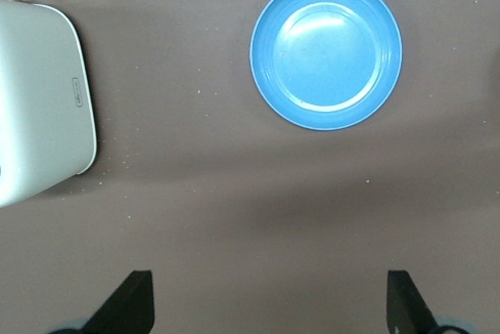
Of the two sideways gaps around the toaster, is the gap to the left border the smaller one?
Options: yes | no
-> yes
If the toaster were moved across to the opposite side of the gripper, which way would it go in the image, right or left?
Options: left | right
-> right
